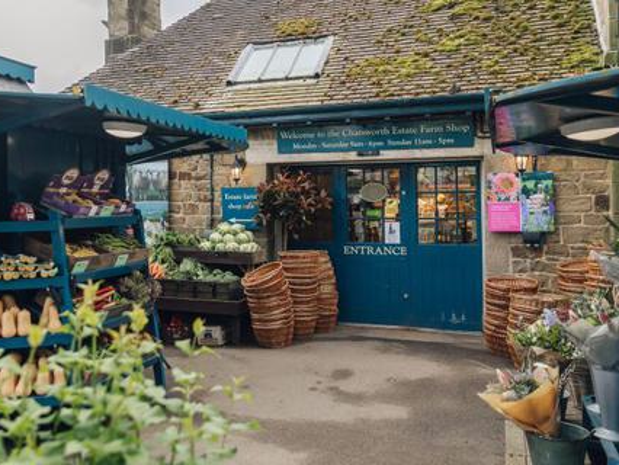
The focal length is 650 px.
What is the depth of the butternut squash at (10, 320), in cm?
485.2
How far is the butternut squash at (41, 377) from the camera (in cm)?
161.1
